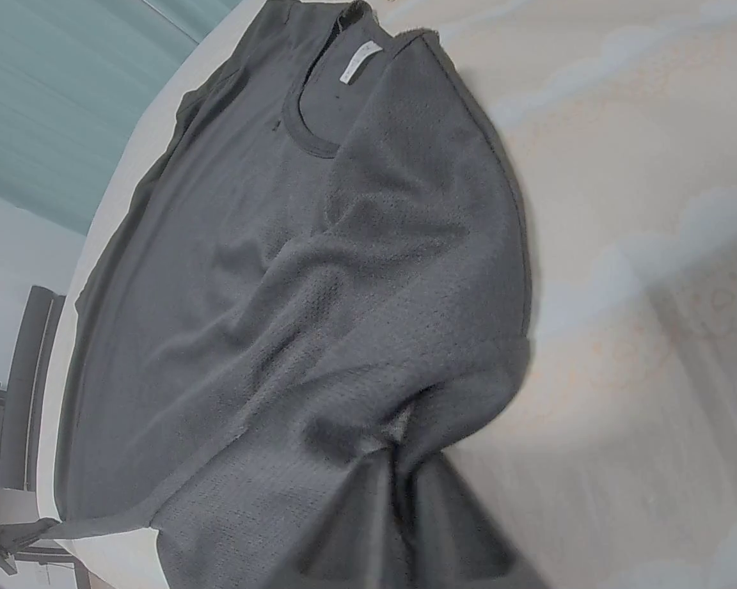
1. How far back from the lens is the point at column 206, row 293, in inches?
~7.4 inches
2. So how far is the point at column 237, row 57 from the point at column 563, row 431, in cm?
~41.0 centimeters
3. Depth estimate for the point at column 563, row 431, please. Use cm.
~7.1 centimeters
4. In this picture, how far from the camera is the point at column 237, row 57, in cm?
~29.5 centimeters
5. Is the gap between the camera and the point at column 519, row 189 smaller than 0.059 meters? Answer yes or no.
no
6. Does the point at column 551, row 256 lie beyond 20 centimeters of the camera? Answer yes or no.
no
